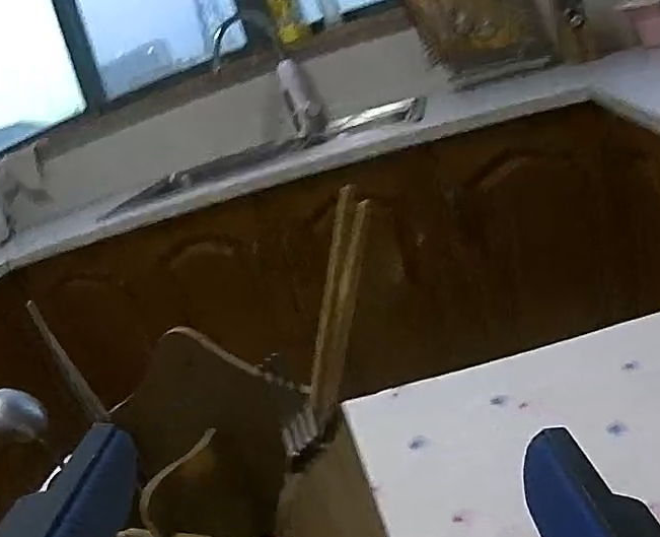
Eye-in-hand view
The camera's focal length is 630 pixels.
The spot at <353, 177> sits 1.246 m from the camera.
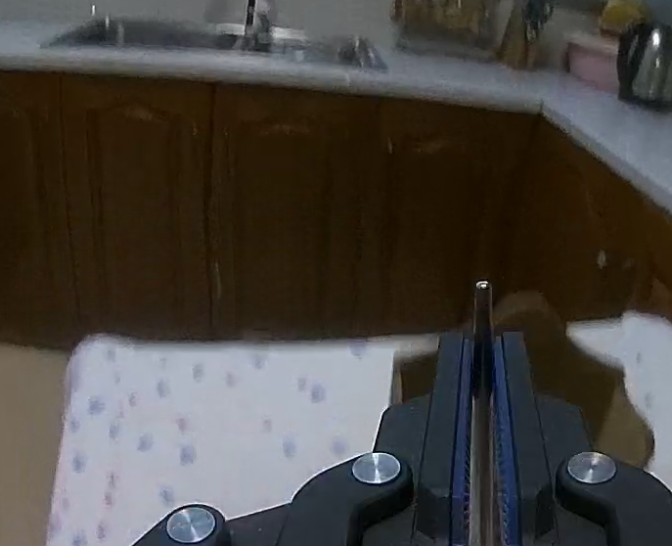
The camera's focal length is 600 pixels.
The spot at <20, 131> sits 1.199 m from the camera.
